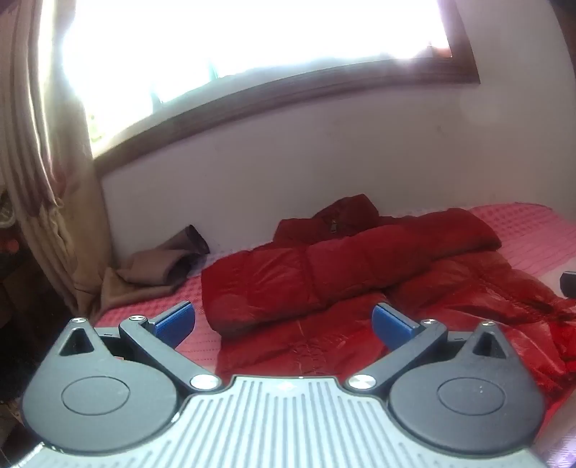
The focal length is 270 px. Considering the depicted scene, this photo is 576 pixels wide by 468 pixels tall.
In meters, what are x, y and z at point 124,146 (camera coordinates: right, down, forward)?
(-0.457, -0.287, 0.667)

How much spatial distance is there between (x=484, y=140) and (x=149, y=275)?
37.15 inches

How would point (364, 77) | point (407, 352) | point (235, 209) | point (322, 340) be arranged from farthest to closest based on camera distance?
point (235, 209), point (364, 77), point (322, 340), point (407, 352)

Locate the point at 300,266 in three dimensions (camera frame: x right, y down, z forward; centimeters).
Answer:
(3.4, 3.8, 46.7)

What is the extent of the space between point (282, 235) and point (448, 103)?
21.09 inches

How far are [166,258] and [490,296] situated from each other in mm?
694

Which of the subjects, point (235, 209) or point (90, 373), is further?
point (235, 209)

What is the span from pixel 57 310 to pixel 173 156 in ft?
2.578

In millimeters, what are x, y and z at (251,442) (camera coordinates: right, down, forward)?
(-6, 38, 42)

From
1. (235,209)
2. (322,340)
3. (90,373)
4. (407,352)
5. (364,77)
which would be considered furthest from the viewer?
(235,209)

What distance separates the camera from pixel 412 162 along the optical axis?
587 mm

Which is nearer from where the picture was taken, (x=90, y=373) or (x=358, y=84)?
(x=90, y=373)

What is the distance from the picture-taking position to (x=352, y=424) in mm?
46

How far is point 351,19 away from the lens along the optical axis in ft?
1.682

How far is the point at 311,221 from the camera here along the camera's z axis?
0.615 meters

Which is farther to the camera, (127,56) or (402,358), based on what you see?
(127,56)

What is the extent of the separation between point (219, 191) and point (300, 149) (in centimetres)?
23.2

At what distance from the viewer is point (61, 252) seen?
63.9 cm

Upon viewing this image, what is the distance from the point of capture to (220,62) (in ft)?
2.034

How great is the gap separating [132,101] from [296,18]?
0.556m

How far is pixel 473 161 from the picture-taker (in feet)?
1.811

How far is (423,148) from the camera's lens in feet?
1.866

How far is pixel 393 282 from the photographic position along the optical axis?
0.395 m
